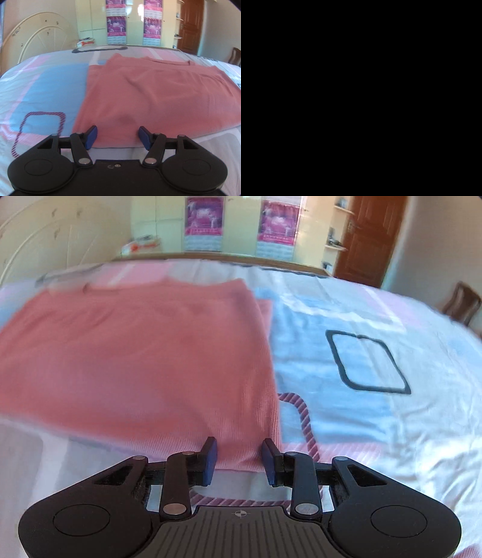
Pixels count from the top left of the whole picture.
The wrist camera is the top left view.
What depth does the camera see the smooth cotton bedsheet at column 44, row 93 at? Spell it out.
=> nine inches
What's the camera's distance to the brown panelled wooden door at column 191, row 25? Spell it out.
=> eighty-two inches
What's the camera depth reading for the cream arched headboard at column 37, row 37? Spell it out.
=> thirty inches
